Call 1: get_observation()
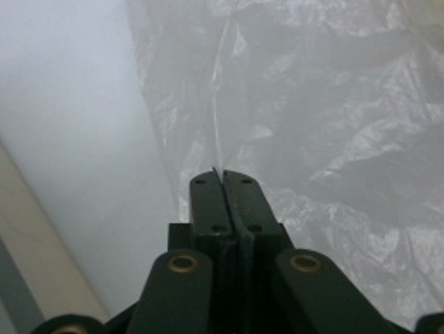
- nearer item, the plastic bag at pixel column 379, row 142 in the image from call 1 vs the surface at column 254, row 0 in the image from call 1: the plastic bag at pixel column 379, row 142 in the image from call 1
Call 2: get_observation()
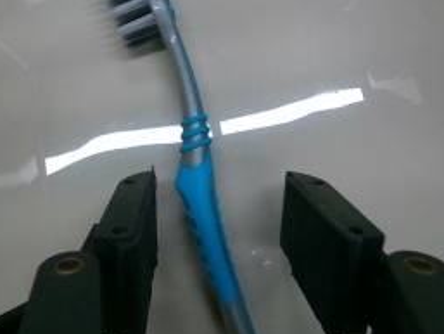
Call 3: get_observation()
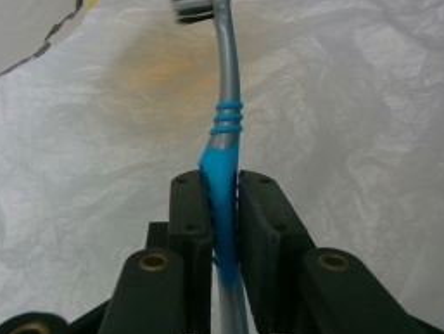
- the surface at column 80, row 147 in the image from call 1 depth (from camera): 0.203 m
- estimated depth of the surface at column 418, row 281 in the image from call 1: 0.145 m
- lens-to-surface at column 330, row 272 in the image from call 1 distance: 0.069 m
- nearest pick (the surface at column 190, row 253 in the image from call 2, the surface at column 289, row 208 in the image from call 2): the surface at column 289, row 208 in the image from call 2
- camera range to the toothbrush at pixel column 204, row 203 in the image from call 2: 0.101 m
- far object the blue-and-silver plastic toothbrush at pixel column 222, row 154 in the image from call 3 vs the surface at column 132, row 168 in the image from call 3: the surface at column 132, row 168 in the image from call 3
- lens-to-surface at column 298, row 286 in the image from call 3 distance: 0.072 m
